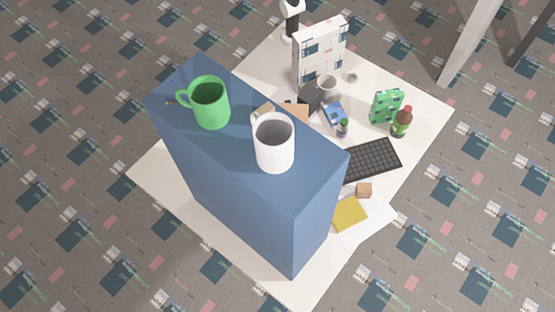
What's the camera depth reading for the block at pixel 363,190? 140 centimetres
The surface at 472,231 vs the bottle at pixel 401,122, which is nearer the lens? The bottle at pixel 401,122
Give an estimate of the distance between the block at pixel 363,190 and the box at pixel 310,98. 39 centimetres
